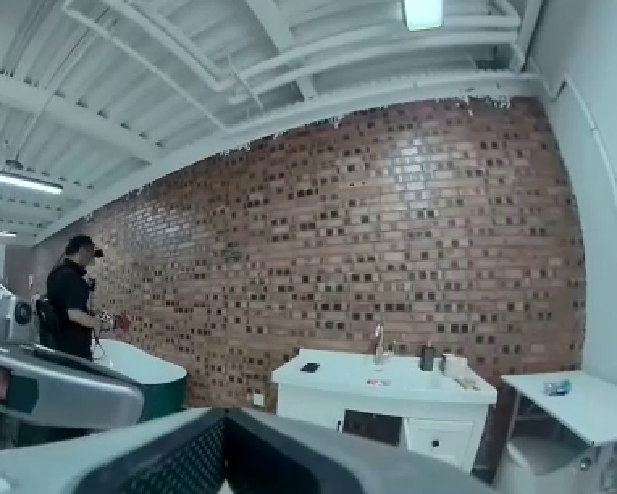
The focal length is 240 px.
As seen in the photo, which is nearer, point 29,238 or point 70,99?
point 70,99

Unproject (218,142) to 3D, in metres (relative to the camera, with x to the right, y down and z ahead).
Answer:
(-0.768, -0.987, 2.103)

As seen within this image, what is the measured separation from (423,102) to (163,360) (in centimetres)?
302.1

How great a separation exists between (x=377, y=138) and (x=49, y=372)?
1.945 m

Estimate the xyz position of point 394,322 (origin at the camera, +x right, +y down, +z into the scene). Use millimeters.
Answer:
(540, 438, 1488)

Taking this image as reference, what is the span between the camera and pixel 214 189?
2018 millimetres

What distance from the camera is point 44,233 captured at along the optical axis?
3.200m

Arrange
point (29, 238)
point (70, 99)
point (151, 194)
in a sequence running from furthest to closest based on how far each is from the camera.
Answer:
1. point (29, 238)
2. point (151, 194)
3. point (70, 99)

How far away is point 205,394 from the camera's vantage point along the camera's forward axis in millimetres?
1693

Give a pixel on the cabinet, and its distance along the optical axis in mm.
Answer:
(310, 415), 1054 mm

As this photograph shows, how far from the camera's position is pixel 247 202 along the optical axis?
1901mm

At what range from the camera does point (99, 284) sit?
91.88 inches

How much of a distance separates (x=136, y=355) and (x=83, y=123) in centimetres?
238.4

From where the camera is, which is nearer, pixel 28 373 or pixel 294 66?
pixel 28 373

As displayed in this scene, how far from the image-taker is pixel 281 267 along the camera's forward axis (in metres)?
1.736

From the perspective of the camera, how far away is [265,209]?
1.848m

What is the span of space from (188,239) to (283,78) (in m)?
1.504

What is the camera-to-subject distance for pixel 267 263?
1767 mm
